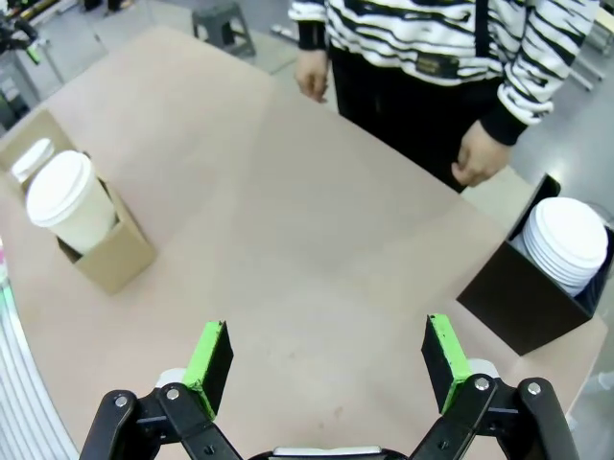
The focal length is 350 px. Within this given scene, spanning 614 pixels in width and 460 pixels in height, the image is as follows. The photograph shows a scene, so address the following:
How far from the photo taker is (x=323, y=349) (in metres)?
0.366

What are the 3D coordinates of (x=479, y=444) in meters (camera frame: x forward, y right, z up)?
(0.297, 0.184, -0.222)

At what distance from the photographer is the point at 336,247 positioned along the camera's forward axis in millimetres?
427

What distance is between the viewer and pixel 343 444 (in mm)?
313

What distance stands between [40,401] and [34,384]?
0.128ft

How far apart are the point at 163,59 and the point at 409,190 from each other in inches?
25.19

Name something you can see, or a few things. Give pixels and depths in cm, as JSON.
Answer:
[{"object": "carrier", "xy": [111, 260], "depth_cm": 38.1}, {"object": "cup", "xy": [68, 202], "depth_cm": 28.9}]

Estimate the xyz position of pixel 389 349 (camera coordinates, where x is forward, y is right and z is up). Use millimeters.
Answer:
(360, 88, -121)

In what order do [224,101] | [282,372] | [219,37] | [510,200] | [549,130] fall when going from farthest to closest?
[219,37], [549,130], [510,200], [224,101], [282,372]

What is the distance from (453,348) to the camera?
11.2 centimetres

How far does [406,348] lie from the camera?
14.11 inches

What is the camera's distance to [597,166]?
4.853 ft

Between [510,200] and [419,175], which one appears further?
[510,200]

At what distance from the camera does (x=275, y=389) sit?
34.7cm

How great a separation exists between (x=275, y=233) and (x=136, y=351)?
231 millimetres

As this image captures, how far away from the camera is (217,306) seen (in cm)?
39.9

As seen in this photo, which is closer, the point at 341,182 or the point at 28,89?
the point at 341,182

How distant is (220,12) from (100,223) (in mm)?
2147
